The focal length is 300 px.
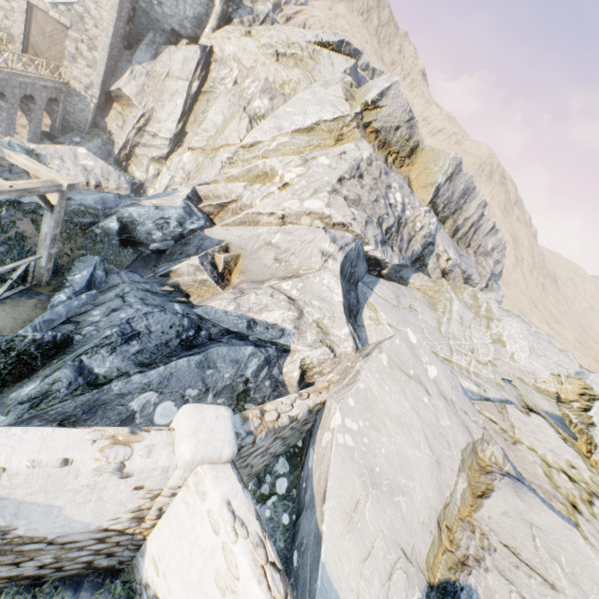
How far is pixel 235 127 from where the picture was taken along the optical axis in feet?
70.1

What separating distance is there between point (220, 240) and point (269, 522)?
902 centimetres

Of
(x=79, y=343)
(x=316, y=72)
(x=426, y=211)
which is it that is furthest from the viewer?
(x=316, y=72)

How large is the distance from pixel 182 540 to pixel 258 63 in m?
31.2

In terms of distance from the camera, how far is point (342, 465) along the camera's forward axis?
4594 millimetres

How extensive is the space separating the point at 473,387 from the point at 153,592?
849 centimetres

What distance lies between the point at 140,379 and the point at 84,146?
2997cm

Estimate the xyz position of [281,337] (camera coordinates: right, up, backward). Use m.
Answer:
(-0.44, -0.91, -7.20)

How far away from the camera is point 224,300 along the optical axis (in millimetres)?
7973

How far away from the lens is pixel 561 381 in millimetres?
10109

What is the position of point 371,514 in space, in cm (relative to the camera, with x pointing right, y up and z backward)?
(103, -308, -430)

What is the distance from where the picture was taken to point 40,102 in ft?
79.8

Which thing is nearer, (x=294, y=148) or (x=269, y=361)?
(x=269, y=361)

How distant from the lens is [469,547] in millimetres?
4395

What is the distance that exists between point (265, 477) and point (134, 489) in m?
3.44

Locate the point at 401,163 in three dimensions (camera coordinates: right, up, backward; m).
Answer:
(7.27, 9.66, -21.25)

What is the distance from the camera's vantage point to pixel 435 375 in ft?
21.5

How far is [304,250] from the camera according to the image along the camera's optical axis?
9570 mm

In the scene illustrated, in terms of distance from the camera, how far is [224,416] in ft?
12.9

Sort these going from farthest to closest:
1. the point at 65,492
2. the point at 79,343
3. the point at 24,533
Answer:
the point at 79,343
the point at 24,533
the point at 65,492

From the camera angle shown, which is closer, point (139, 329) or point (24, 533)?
point (24, 533)

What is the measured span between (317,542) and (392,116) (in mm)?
22646

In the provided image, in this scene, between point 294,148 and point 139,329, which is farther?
point 294,148
